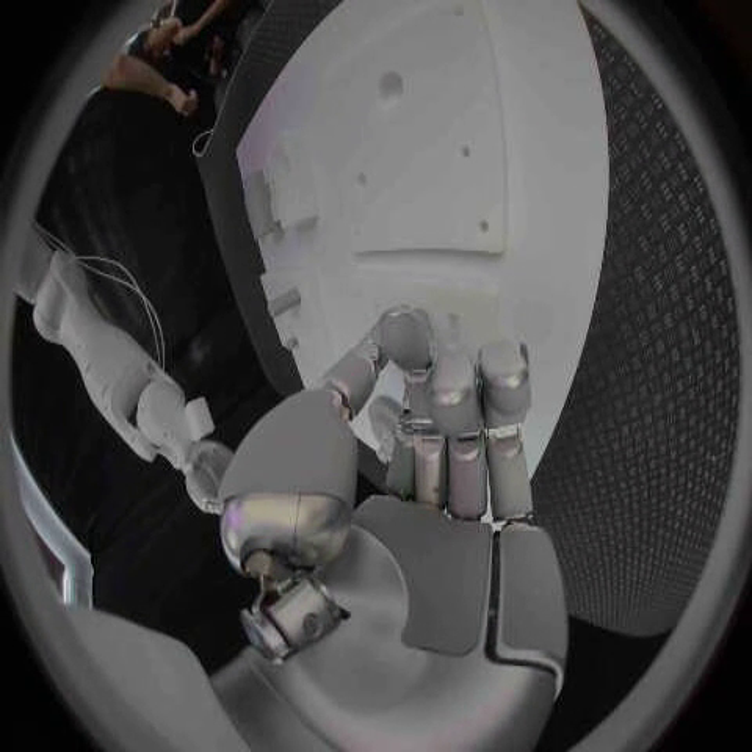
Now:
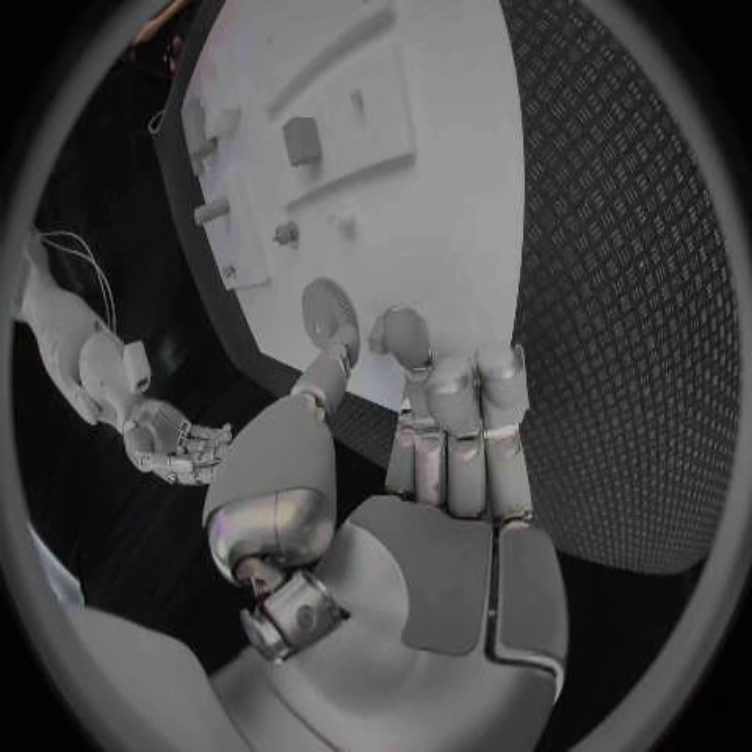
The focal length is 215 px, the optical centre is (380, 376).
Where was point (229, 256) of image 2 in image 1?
[295, 333]
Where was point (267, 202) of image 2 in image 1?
[342, 317]
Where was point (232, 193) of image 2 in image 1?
[303, 288]
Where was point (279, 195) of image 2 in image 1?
[359, 323]
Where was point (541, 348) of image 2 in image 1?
[544, 494]
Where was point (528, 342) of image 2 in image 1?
[537, 489]
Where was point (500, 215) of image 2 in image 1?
[536, 430]
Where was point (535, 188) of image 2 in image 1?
[564, 420]
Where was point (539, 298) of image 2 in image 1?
[549, 472]
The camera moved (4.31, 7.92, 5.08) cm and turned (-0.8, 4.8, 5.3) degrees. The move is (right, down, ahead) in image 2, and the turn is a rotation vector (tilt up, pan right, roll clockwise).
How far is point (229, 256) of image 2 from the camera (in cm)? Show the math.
In image 1: (295, 333)
Lens distortion: too large to triangulate
Estimated depth ≈ 21.7 cm
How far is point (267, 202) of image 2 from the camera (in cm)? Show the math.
In image 1: (342, 317)
Lens distortion: too large to triangulate
Estimated depth ≈ 15.2 cm
